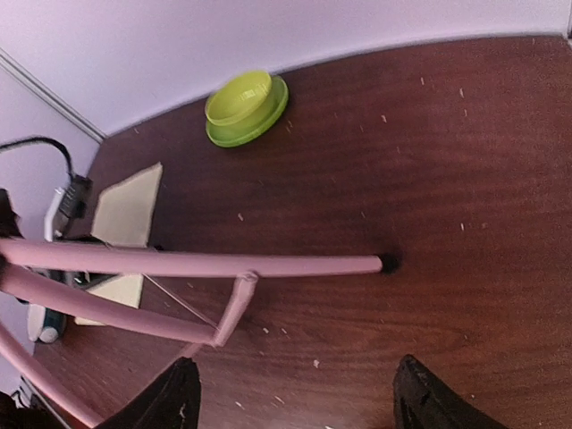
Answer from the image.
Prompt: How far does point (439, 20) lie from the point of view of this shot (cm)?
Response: 37.1

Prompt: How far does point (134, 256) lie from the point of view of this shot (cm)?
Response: 14.6

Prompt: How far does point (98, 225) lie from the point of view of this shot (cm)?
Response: 55.5

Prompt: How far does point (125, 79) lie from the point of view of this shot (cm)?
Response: 58.9

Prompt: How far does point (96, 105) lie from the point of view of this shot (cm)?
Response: 68.0

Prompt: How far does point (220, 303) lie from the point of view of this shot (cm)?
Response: 34.7

